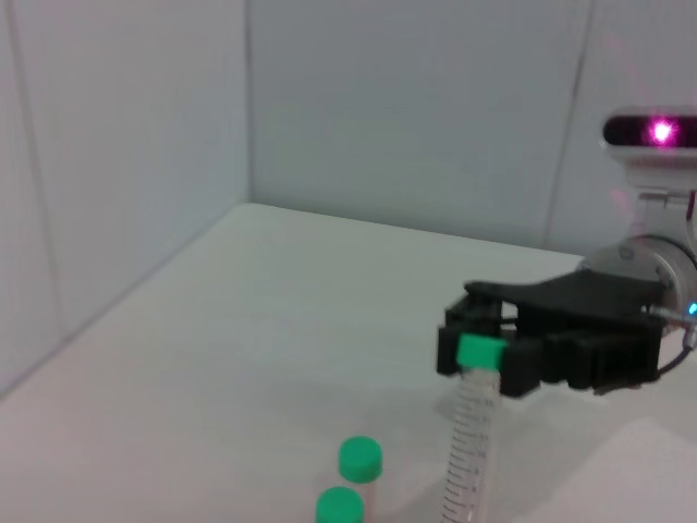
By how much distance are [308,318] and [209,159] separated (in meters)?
0.226

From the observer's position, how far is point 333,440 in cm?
47.8

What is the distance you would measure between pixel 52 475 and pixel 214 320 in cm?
20.2

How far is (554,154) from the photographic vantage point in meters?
0.742

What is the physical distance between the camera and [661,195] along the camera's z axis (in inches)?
15.62

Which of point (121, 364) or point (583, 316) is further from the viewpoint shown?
point (121, 364)

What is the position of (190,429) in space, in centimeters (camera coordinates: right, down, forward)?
(-10.8, 11.9, 47.7)

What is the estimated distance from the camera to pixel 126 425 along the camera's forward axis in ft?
1.565

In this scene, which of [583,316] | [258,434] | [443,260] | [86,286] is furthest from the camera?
[443,260]

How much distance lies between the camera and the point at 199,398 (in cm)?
50.8

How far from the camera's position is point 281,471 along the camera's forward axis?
44.8 centimetres

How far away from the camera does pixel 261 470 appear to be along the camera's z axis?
448mm

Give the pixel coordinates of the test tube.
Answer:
[471, 446]

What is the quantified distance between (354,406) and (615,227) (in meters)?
0.424

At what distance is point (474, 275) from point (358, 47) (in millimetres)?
280

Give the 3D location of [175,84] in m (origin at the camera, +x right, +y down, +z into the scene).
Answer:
(-0.155, -0.169, 0.626)

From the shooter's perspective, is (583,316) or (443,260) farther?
(443,260)

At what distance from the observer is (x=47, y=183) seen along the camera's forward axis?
1.604 ft
